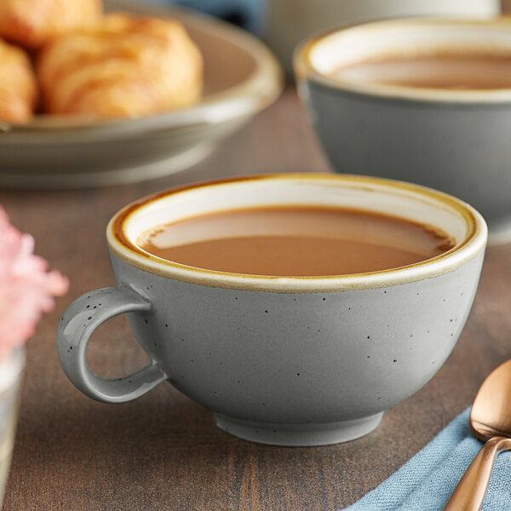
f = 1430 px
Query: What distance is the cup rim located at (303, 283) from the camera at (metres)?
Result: ~0.360 metres
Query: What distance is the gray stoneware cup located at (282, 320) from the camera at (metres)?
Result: ~0.365 metres
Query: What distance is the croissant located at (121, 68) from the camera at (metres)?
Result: ~0.639 metres
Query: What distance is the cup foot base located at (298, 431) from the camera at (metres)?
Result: ~0.392 metres
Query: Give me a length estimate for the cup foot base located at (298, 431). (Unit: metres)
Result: ~0.043 metres
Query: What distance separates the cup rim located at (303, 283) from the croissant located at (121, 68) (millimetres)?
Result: ~302 millimetres
